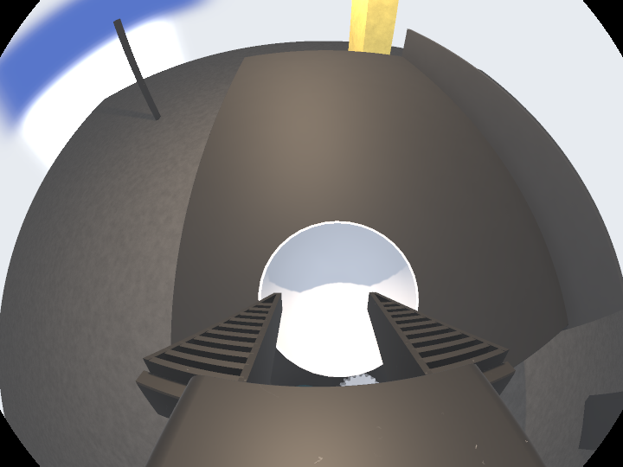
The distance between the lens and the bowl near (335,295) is 282 millimetres.
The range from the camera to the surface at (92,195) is 1352 millimetres.
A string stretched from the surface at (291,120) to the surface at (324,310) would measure 416 millimetres.
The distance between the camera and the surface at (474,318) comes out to 258 millimetres.
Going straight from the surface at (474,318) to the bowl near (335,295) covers 224 millimetres.
